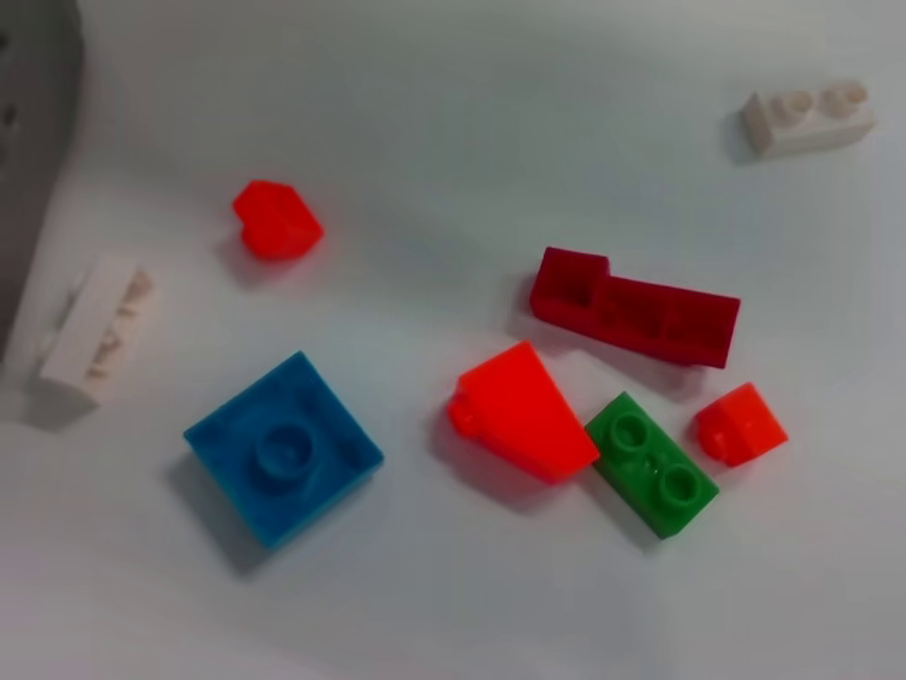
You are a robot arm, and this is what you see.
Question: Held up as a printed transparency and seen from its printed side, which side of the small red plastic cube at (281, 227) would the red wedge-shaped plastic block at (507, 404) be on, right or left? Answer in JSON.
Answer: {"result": "right"}

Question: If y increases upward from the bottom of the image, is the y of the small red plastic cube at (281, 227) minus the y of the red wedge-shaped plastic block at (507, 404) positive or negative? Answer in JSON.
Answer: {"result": "positive"}

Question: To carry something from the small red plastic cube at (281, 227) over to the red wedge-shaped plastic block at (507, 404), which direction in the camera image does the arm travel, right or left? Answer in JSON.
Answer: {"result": "right"}

